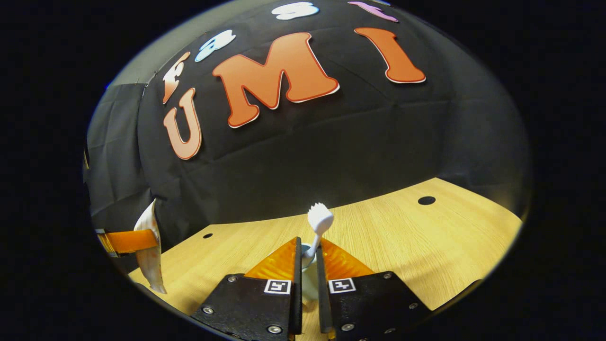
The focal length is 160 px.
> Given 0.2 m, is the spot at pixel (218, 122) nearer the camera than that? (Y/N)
N
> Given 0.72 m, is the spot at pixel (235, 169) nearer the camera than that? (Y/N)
Y
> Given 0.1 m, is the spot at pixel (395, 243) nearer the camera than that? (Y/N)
N
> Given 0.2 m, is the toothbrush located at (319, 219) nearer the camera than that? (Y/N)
Y
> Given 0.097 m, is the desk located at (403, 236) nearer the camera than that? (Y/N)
N
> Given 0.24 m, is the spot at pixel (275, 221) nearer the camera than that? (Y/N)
N
